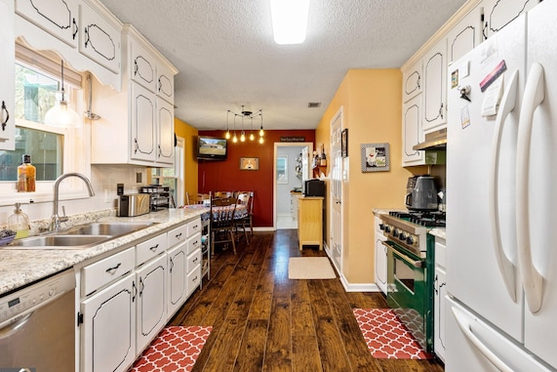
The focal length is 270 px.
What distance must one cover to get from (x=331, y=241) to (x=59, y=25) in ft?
12.3

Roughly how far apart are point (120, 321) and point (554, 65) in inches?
82.5

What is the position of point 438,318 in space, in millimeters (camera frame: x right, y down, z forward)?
(1014, 837, 1670)

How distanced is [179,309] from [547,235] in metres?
2.60

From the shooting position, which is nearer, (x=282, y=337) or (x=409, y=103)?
(x=282, y=337)

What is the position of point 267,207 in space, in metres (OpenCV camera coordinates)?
(-0.24, 0.50, 6.27)

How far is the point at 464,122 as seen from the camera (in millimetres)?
1007

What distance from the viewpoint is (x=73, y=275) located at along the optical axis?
1185mm

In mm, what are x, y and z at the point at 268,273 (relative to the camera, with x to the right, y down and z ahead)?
(-118, 1115, 3419)

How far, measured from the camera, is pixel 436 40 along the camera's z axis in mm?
2155

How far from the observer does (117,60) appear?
6.82 ft

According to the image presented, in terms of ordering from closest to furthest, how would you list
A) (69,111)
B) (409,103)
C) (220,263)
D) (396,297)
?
(69,111)
(396,297)
(409,103)
(220,263)

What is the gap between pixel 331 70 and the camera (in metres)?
2.89

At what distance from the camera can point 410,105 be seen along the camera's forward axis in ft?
8.71

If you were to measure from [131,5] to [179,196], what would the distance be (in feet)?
13.0

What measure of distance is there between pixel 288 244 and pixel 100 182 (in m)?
3.35

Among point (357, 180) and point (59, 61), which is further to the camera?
point (357, 180)

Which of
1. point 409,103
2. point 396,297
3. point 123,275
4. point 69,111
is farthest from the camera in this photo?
point 409,103

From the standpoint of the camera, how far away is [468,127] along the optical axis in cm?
98

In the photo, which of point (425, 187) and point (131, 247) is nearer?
point (131, 247)

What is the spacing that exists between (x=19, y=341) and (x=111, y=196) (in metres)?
1.69

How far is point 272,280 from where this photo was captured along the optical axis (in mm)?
3185

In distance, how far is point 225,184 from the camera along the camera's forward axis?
6.30m
